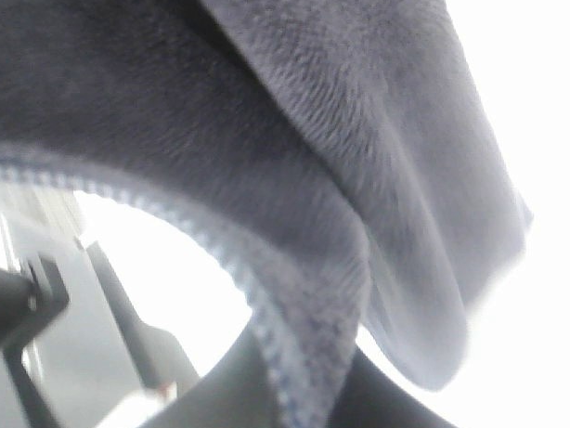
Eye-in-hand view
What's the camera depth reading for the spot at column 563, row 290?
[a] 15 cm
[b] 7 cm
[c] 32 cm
c

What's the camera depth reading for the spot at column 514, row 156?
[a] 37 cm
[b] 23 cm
a

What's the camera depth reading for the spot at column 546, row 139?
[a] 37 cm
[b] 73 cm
a

